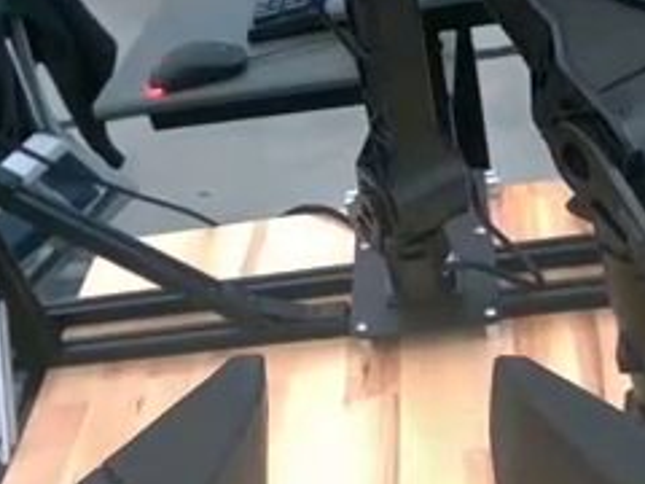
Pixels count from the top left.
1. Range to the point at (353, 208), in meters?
0.732 meters
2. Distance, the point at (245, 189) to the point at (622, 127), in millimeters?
2157 millimeters
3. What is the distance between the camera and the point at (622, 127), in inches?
13.7 inches
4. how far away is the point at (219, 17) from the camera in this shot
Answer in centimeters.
120.8 centimeters
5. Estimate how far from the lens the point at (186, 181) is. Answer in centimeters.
258.5 centimeters
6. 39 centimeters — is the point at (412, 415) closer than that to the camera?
No
